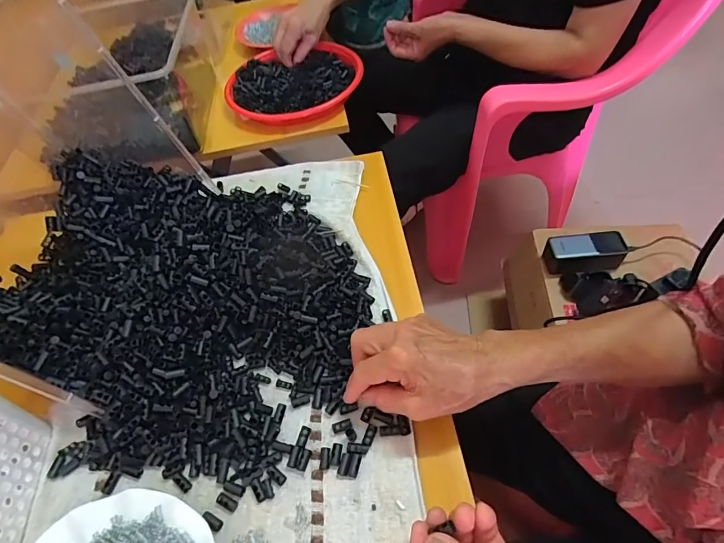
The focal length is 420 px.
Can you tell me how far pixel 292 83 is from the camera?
0.715 m

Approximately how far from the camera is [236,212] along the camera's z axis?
51.0cm

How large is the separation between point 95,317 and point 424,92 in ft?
2.487

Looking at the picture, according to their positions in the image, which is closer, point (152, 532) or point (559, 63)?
point (152, 532)

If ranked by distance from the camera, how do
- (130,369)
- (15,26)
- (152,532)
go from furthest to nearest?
(15,26) → (130,369) → (152,532)

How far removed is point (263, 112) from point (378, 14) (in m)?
1.121

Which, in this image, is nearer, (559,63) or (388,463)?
(388,463)

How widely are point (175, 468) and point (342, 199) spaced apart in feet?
1.203

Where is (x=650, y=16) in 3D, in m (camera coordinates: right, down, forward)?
(0.477, -0.422, 0.689)

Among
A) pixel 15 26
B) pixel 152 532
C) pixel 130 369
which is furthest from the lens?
pixel 15 26

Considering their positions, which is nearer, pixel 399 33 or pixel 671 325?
pixel 671 325

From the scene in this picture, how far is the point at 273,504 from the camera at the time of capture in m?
0.362

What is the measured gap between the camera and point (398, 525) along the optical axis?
0.343m

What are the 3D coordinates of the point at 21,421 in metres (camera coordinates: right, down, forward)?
(-0.309, 0.137, 0.378)

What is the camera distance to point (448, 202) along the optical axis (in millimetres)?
888

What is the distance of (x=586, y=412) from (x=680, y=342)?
13.5cm

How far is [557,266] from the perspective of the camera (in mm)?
786

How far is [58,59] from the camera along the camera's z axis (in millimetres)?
731

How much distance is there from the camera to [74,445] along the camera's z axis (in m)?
0.405

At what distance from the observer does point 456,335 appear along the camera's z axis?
1.155 feet

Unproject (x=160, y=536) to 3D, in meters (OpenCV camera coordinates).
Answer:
(-0.162, 0.213, 0.336)

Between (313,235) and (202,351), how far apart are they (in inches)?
7.47

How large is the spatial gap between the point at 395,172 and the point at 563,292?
37.1 centimetres
